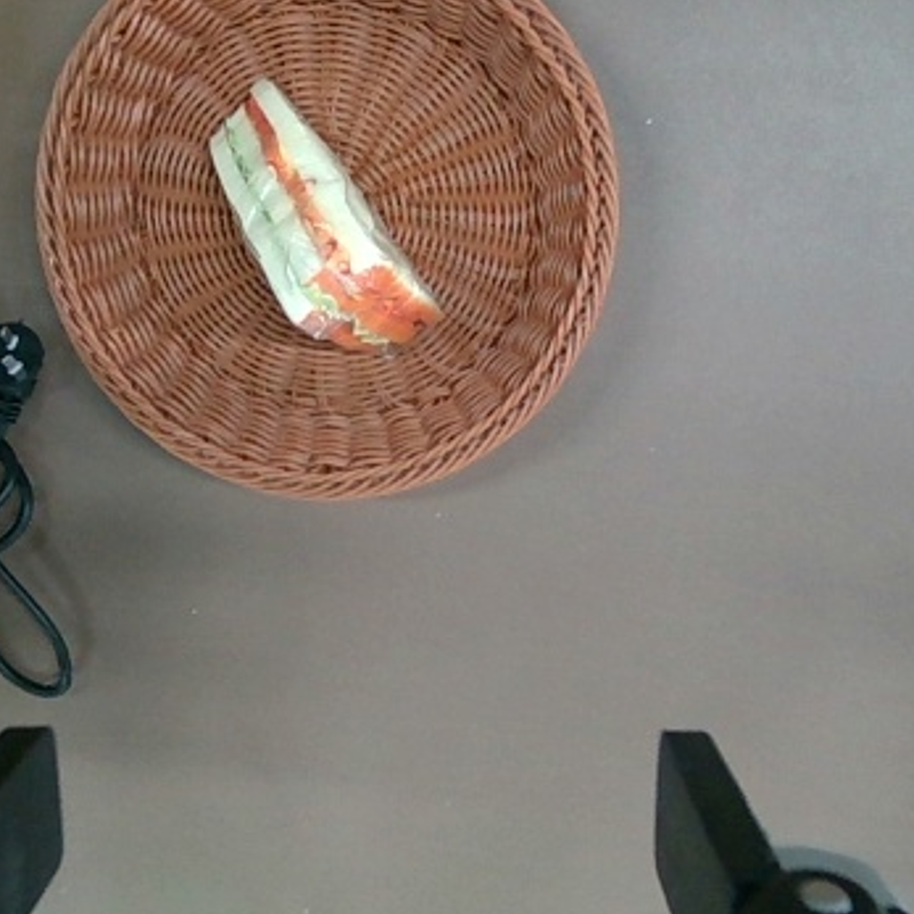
> Depth estimate for the basket located at [409, 43], please.
about 52.8 centimeters
